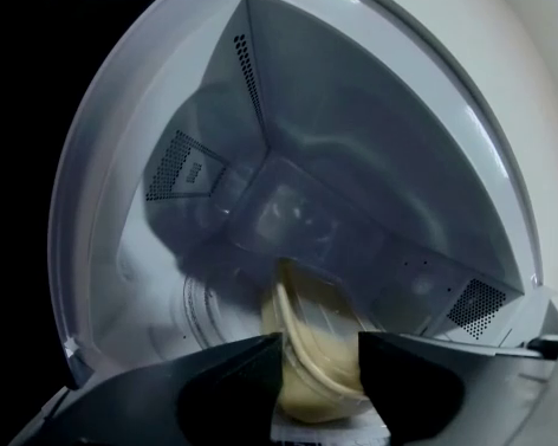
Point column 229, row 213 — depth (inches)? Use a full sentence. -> From the viewpoint of this photo, point column 229, row 213 is 12.0 in away.
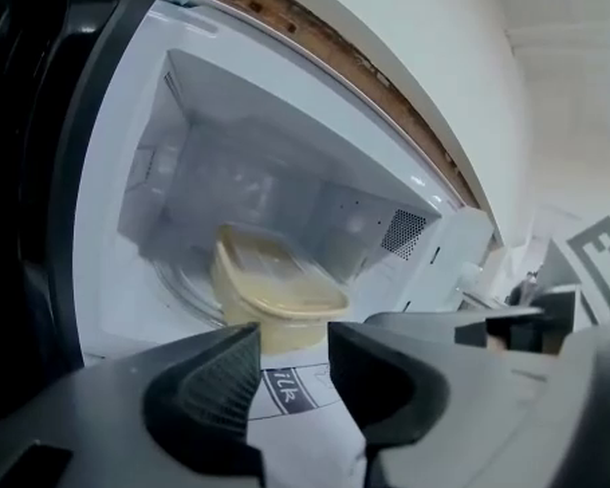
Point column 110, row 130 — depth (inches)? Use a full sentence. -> From the viewpoint of this photo, point column 110, row 130 is 2.3 in away.
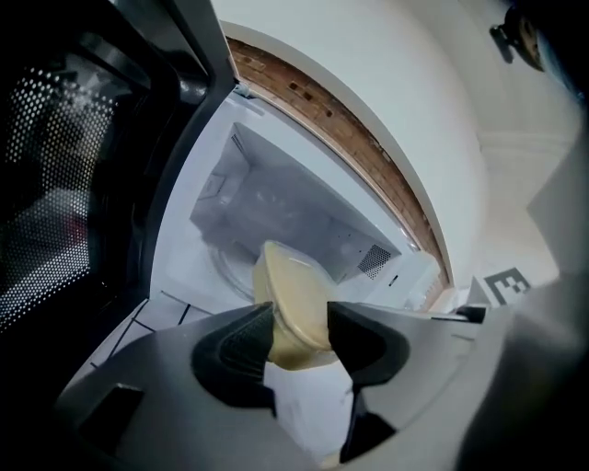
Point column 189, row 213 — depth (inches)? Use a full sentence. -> From the viewpoint of this photo, point column 189, row 213 is 4.8 in away.
